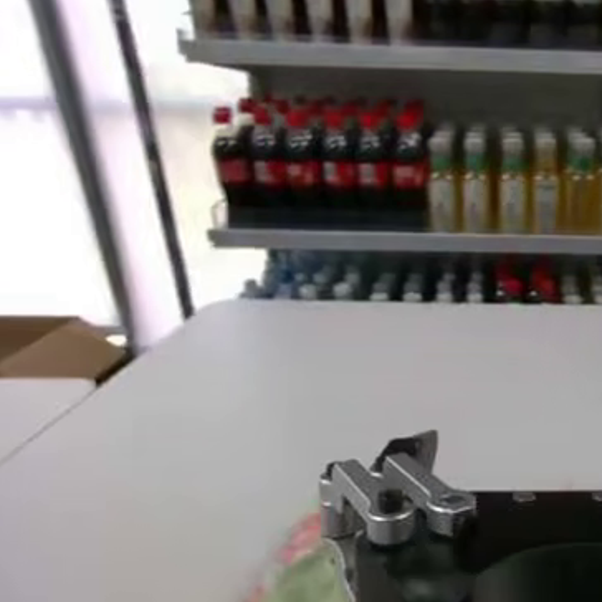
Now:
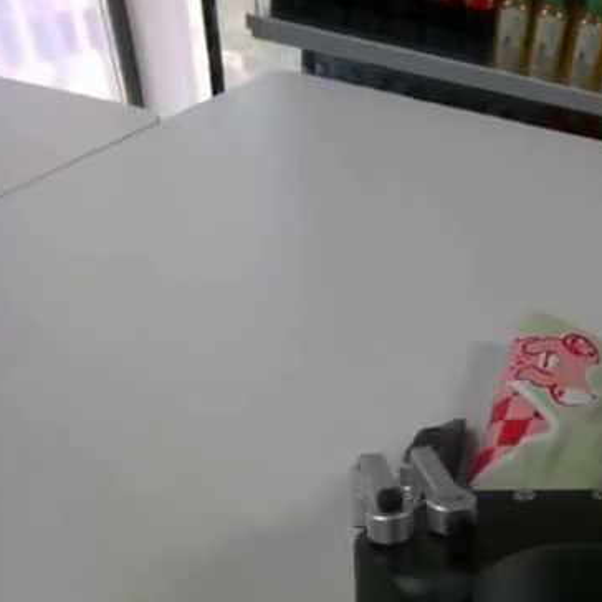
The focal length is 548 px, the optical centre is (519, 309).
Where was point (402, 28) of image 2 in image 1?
[346, 214]
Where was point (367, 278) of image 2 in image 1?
[273, 504]
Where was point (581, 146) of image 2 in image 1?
[494, 309]
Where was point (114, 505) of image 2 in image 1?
out of view
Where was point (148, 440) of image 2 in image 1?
out of view
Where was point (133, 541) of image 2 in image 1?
out of view
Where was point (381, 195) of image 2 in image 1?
[297, 409]
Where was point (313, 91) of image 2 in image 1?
[247, 310]
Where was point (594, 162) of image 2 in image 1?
[505, 324]
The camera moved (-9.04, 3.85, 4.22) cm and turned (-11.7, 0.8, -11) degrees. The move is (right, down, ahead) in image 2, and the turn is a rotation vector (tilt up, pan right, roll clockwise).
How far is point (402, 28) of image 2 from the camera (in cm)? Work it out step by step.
In image 1: (346, 214)
Lens distortion: small
With the camera's turn undone = (346, 214) rotated by (11.7, -0.8, 11) degrees = (360, 57)
Shift in x = 360 - 402 = -42 px
Pixels from centre = 360 - 519 = -159 px
Depth = (focal length * move right - pixels from centre * move ahead) / shift = (548 * (-9.04) - (-159) * 4.22) / (-42) = (-4953.92 - (-670.98)) / (-42) = -4282.94 / (-42) = 102.0 cm
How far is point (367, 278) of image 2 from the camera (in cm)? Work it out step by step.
In image 1: (273, 504)
Lens distortion: small
With the camera's turn undone = (273, 504) rotated by (11.7, -0.8, 11) degrees = (253, 338)
Shift in x = 253 - 367 = -114 px
Pixels from centre = 253 - 519 = -266 px
Depth = (focal length * move right - pixels from centre * move ahead) / shift = (548 * (-9.04) - (-266) * 4.22) / (-114) = (-4953.92 - (-1122.52)) / (-114) = -3831.4 / (-114) = 33.6 cm
